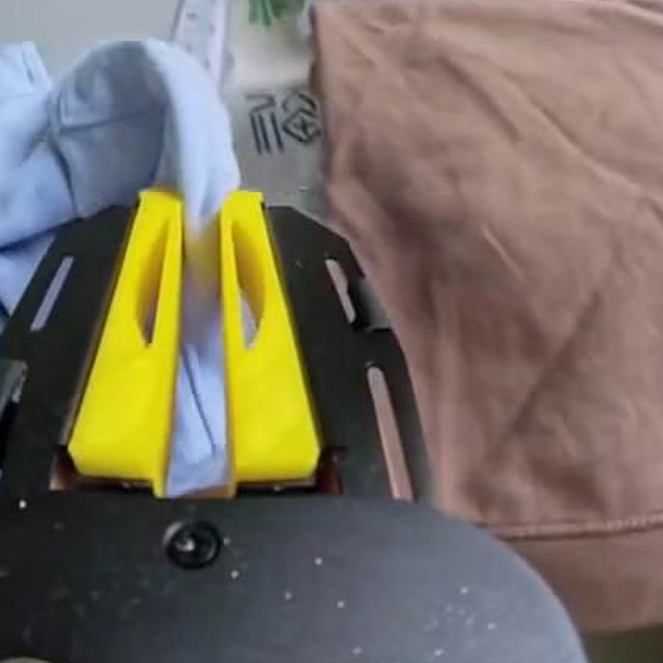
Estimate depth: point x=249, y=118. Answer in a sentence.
That's 361 millimetres.
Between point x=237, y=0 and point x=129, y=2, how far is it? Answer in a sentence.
It's about 148 millimetres.
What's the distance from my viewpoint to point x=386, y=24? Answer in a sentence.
I'd say 281 millimetres.
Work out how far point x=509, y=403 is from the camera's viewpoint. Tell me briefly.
Around 226 millimetres.
